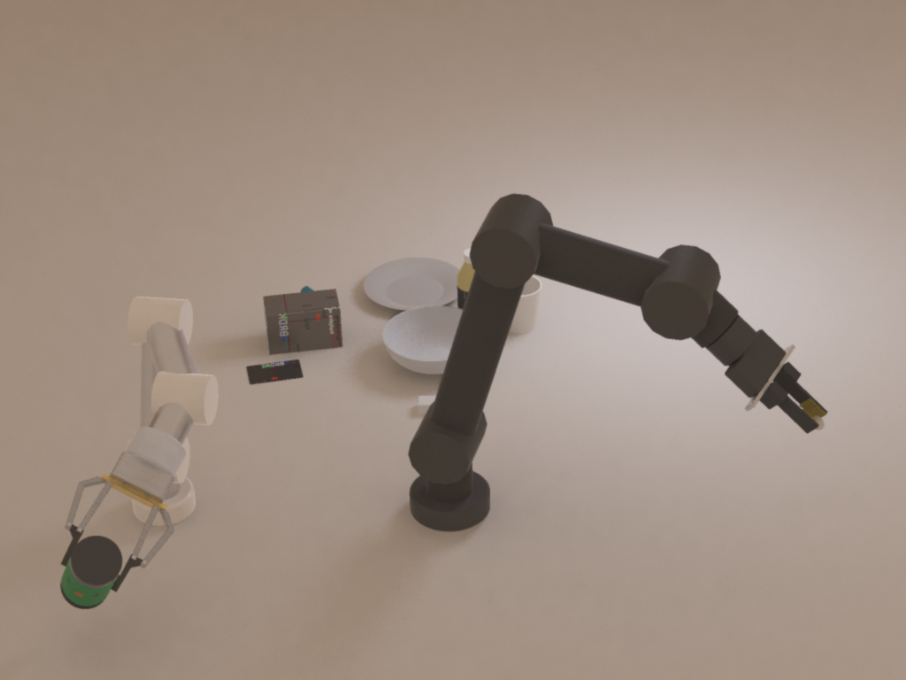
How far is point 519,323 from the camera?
120.02 inches

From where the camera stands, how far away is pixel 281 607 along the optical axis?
8.216 ft

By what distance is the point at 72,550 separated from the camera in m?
2.391

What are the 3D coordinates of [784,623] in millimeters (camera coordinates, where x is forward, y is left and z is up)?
(2453, -435, -372)

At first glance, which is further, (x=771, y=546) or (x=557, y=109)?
(x=557, y=109)

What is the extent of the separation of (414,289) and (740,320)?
0.898 m

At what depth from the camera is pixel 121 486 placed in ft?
7.995

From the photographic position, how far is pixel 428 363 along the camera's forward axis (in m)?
2.909

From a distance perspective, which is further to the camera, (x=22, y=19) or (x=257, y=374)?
(x=22, y=19)

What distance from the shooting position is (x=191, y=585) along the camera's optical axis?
8.357ft

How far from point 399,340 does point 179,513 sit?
53.4 cm

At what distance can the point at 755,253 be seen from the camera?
3.262 metres

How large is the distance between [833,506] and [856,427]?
20.2 centimetres

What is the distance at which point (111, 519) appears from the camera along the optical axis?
8.776ft

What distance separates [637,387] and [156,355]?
31.06 inches

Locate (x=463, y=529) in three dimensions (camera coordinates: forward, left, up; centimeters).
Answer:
(263.2, -1.4, -26.7)
